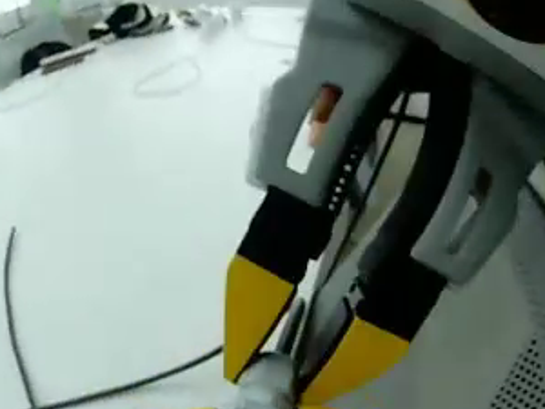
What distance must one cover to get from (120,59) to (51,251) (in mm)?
892

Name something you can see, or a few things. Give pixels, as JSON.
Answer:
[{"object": "cable gland", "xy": [258, 406]}]

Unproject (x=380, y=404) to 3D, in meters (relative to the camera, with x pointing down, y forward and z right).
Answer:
(0.168, 0.288, 0.095)

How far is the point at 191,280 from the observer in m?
0.405

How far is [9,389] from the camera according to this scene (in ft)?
0.935

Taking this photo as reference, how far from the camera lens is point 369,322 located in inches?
4.17

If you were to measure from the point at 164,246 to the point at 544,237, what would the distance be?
0.398 m

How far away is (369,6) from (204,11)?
4.899 feet

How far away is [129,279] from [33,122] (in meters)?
0.621

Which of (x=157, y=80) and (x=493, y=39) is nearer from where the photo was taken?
(x=493, y=39)

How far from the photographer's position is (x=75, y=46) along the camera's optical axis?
4.801 ft

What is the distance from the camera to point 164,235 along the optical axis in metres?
0.463

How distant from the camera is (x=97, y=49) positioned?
4.146ft

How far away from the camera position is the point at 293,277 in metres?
0.108

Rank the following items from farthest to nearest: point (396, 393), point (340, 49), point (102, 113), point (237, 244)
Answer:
point (102, 113)
point (237, 244)
point (396, 393)
point (340, 49)

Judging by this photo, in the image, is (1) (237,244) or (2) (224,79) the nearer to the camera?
(1) (237,244)

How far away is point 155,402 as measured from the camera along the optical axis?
0.292m

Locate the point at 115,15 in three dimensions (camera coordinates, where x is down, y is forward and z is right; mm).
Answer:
(-778, 1332, -620)
